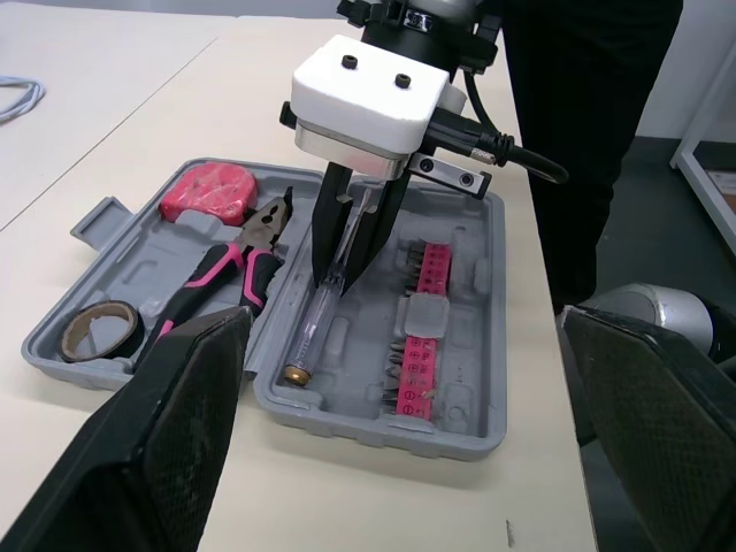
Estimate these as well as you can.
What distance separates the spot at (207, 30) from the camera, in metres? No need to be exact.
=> 0.63 m
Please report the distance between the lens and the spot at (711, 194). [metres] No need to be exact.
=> 1.27 m
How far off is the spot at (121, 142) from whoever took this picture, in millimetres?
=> 412 mm
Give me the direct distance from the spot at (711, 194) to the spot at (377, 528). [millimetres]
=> 1489 mm
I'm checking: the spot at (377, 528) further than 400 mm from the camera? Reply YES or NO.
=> NO
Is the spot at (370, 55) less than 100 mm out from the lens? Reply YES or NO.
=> NO
